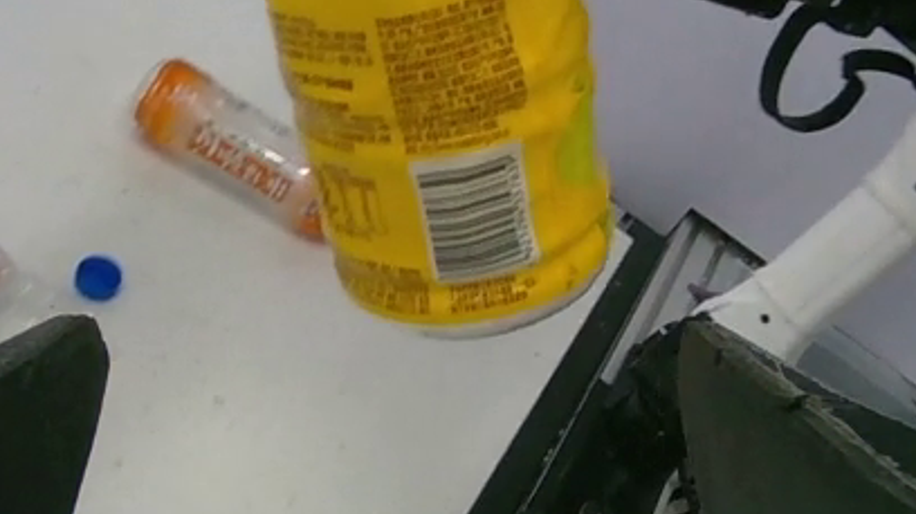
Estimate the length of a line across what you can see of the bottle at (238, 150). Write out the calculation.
Real span ≈ 6.1 cm
Edge pixels: (219, 182), (261, 113)
Span in the image = sqrt((261 - 219)^2 + (182 - 113)^2) = 81 px
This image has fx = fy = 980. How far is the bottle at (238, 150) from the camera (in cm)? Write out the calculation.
Depth = focal length * real span / span in the image = 980 * 6.1 / 81 = 73.8 cm
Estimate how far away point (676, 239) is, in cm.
93.8
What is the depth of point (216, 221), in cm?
73.2
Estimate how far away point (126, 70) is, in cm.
79.9
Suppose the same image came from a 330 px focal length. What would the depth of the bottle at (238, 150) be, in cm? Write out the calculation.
Depth = focal length * real span / span in the image = 330 * 6.1 / 81 = 24.9 cm
